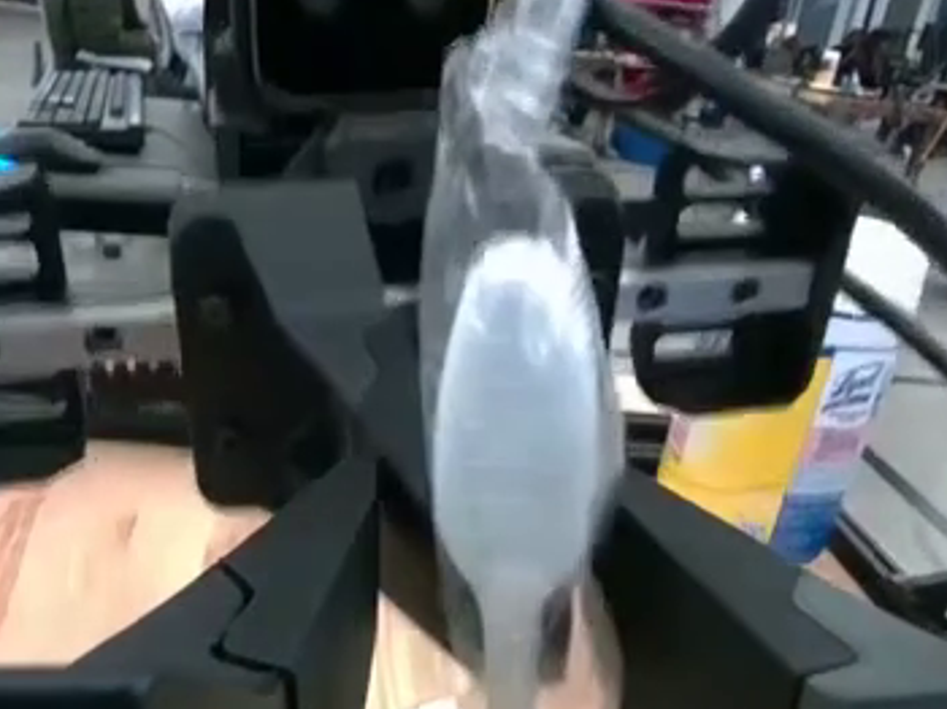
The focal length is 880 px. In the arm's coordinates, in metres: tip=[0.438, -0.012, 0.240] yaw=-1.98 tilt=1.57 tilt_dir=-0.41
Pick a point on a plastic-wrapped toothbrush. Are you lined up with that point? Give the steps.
Plastic-wrapped toothbrush: pixel (515, 434)
Going straight down, the gripper lands: below the image
Error right in the image ≈ -0.001 m
Error up in the image ≈ -0.019 m, ignoring height (the point only appears above the landing spot because of the viewpoint)
Image right, in the arm's axes = (cos(yaw), sin(yaw)) = (cos(-1.98), sin(-1.98)) = (-0.398, -0.917)
Image up, in the arm's axes = (-sin(yaw), cos(yaw)) = (0.917, -0.398)
Move = error right * image right + error up * image up = -0.001 * (-0.398, -0.917) + (-0.019) * (0.917, -0.398) = (-0.017, 0.008) m
New position = tip + move = (0.438, -0.012) + (-0.017, 0.008) = (0.421, -0.004) m
Distance to move = sqrt((-0.017)^2 + 0.008^2) = 0.019 m
Lined up (within 0.02 m)? 0.019 < 0.02, so yes
